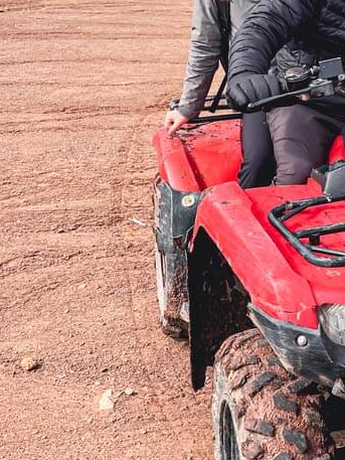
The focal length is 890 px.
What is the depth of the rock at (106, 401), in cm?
391.2
